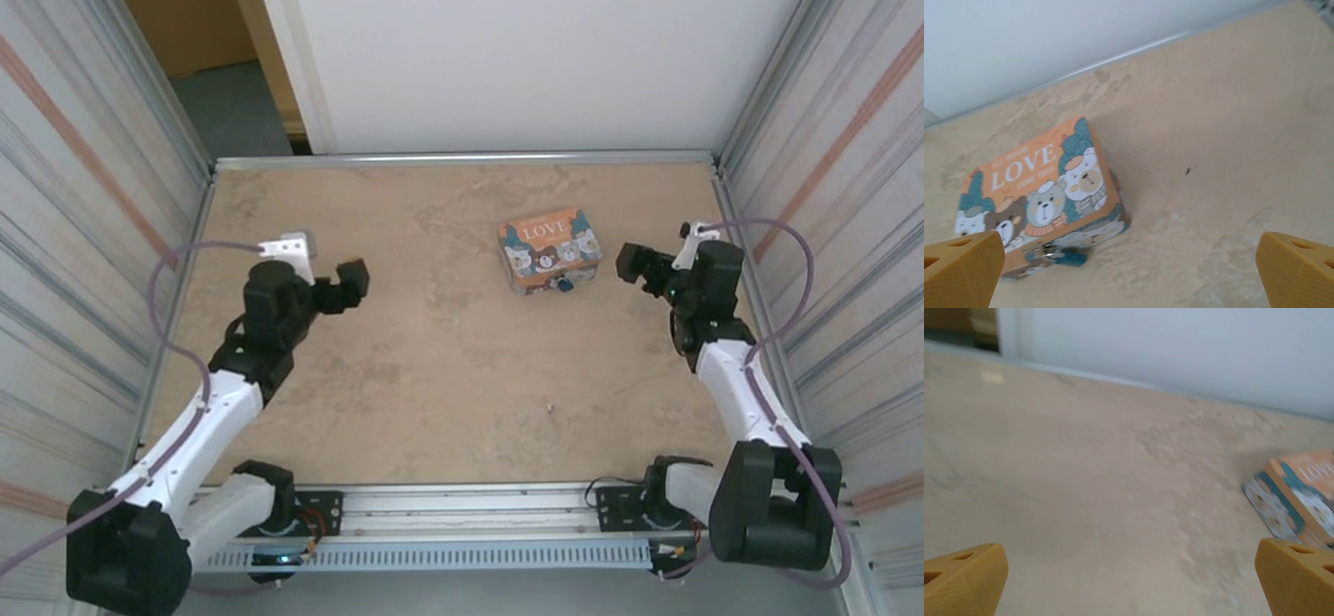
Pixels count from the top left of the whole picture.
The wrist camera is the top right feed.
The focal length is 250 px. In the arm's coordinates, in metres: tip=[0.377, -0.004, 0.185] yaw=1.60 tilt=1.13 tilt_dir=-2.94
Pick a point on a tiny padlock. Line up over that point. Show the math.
Tiny padlock: pixel (1070, 258)
Spot straight below the gripper: (1196, 301)
Error right in the image ≈ -0.120 m
Error up in the image ≈ 0.041 m
Image right, in the arm's axes = (cos(yaw), sin(yaw)) = (cos(1.60), sin(1.60)) = (-0.029, 1.000)
Image up, in the arm's axes = (-sin(yaw), cos(yaw)) = (-1.000, -0.029)
Move = error right * image right + error up * image up = -0.120 * (-0.029, 1.000) + 0.041 * (-1.000, -0.029) = (-0.038, -0.121) m
New position = tip + move = (0.377, -0.004) + (-0.038, -0.121) = (0.339, -0.125) m
Length of the move = sqrt((-0.038)^2 + (-0.121)^2) = 0.127 m
Lined up before the move (within 0.02 m)? 0.127 >= 0.02, so no
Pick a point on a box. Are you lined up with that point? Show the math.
Box: pixel (1039, 189)
Spot straight below the gripper: (1196, 301)
Error right in the image ≈ -0.133 m
Error up in the image ≈ 0.097 m
Image right, in the arm's axes = (cos(yaw), sin(yaw)) = (cos(1.60), sin(1.60)) = (-0.029, 1.000)
Image up, in the arm's axes = (-sin(yaw), cos(yaw)) = (-1.000, -0.029)
Move = error right * image right + error up * image up = -0.133 * (-0.029, 1.000) + 0.097 * (-1.000, -0.029) = (-0.093, -0.136) m
New position = tip + move = (0.377, -0.004) + (-0.093, -0.136) = (0.284, -0.140) m
Length of the move = sqrt((-0.093)^2 + (-0.136)^2) = 0.165 m
Lined up (within 0.02 m)? 0.165 >= 0.02, so no
